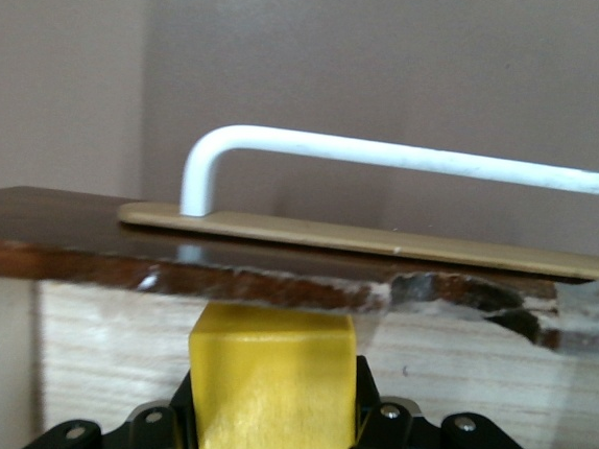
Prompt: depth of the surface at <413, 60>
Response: 25.2 centimetres.

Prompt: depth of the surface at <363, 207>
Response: 27.5 centimetres.

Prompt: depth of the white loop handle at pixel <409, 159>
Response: 12.6 centimetres.

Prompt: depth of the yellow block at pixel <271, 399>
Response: 12.2 centimetres.

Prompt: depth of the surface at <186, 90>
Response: 25.7 centimetres.

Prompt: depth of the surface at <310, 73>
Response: 25.4 centimetres.

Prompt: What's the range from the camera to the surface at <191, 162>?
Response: 12.2 centimetres.

